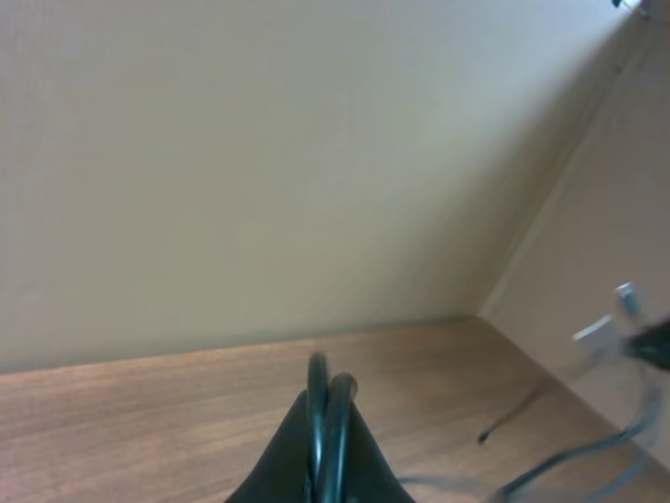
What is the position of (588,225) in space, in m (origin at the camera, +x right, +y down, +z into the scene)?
(0.561, -0.057, 1.004)

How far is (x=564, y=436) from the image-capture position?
2.759 ft

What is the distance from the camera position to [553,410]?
2.986 ft

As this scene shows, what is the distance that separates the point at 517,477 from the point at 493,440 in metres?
0.069

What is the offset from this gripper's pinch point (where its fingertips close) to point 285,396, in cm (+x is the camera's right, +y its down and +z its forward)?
(-7.3, 18.3, 58.4)

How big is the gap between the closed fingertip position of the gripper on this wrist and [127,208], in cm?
50.7

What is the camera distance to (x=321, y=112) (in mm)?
612

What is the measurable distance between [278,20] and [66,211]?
321 mm

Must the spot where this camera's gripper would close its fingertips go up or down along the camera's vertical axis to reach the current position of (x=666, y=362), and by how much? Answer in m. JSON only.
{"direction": "down", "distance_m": 0.047}

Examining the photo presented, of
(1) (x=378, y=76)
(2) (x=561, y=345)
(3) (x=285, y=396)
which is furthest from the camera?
(2) (x=561, y=345)

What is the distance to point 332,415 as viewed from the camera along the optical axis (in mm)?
79

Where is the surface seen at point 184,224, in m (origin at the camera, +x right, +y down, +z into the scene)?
(-0.195, -0.035, 0.585)

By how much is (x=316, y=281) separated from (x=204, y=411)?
28.2 cm

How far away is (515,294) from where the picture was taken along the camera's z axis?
1.130 meters

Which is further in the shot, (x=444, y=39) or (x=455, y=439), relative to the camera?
(x=455, y=439)

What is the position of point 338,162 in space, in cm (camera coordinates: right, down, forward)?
(0.5, -13.1, 67.3)

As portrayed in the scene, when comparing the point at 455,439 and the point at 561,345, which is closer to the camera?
the point at 455,439

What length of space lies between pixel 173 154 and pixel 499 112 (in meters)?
0.578

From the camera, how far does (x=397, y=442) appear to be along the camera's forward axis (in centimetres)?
67.8

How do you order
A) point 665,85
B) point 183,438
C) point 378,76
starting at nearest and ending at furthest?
point 183,438, point 378,76, point 665,85

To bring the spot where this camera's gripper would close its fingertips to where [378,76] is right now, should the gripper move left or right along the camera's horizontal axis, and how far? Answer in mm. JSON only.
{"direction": "right", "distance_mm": 63}

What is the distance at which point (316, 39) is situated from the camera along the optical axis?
0.551m

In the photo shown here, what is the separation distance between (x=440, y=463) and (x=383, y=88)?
55.4cm

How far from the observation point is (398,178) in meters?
0.759

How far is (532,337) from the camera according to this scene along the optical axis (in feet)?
3.584

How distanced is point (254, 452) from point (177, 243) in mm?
286

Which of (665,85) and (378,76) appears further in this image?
(665,85)
